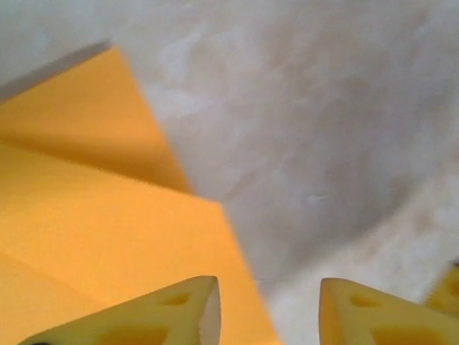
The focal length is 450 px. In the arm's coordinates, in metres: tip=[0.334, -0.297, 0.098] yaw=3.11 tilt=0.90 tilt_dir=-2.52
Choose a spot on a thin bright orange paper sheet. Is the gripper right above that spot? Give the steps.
Thin bright orange paper sheet: pixel (76, 238)
Spot straight below the gripper: (98, 242)
Offset right in the picture ≈ -0.007 m
Offset up in the picture ≈ 0.003 m
Picture right, in the arm's axes = (cos(yaw), sin(yaw)) = (cos(3.11), sin(3.11)) = (-1.000, 0.032)
Picture up, in the arm's axes = (-sin(yaw), cos(yaw)) = (-0.032, -1.000)
Move = offset right · picture right + offset up · picture up = -0.007 · (-1.000, 0.032) + 0.003 · (-0.032, -1.000) = (0.007, -0.003) m
New position = tip + move = (0.334, -0.297) + (0.007, -0.003) = (0.341, -0.300) m
Distance to move = √(0.007² + (-0.003)²) = 0.008 m
Lined up (within 0.02 m)? 0.008 < 0.02, so yes
